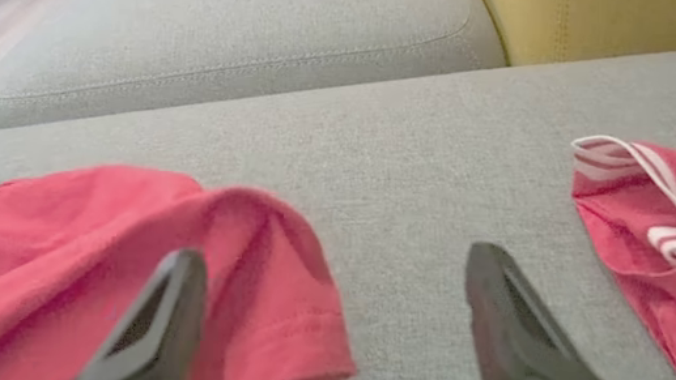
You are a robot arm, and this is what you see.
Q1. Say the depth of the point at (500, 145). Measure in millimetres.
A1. 349 mm

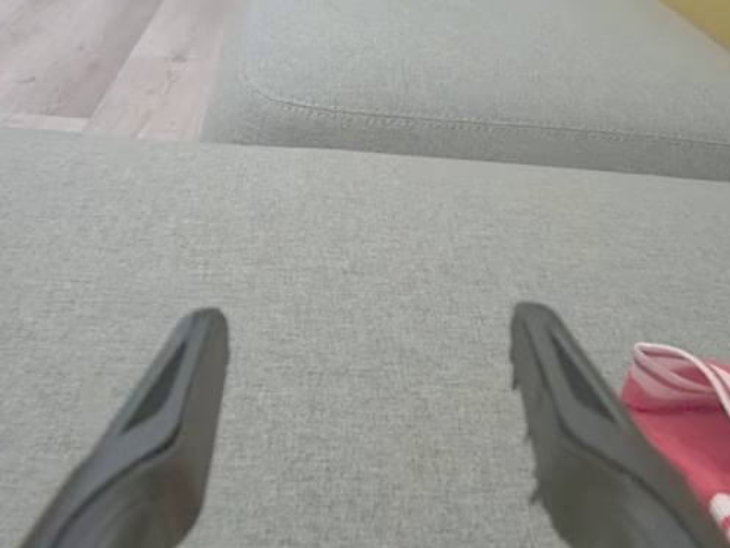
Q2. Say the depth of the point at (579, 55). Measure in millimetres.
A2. 661 mm

